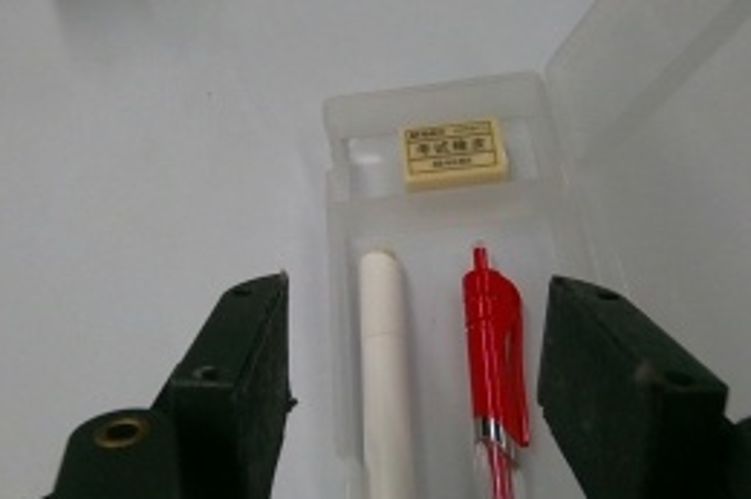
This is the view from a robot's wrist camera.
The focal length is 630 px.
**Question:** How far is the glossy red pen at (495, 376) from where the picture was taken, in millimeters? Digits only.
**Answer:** 165

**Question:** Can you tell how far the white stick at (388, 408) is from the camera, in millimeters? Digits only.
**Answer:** 164

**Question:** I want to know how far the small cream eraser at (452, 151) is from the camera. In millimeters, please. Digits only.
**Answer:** 199

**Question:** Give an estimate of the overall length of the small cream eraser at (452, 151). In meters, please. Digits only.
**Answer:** 0.031

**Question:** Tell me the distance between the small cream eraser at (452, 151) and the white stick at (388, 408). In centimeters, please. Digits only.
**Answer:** 8.5

